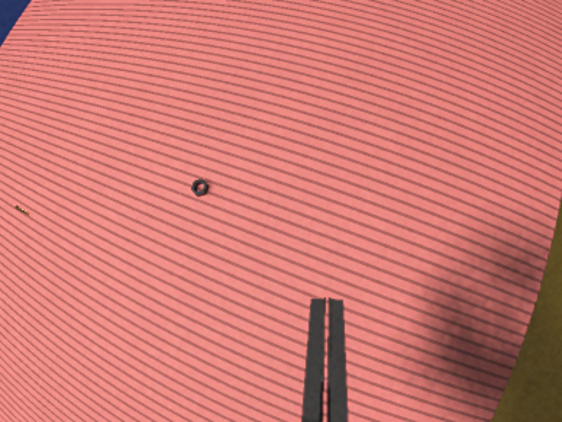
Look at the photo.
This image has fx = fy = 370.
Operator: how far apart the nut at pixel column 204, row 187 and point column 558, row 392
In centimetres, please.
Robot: approx. 102.8 centimetres
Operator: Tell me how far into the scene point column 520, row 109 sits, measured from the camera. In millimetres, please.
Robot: approx. 271 millimetres
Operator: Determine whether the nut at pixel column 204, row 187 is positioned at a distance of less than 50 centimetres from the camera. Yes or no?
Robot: yes
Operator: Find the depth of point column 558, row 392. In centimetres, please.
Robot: approx. 70.1 centimetres
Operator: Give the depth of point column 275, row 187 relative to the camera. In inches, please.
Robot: approx. 11.6 inches
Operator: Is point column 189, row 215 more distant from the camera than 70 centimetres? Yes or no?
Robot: no
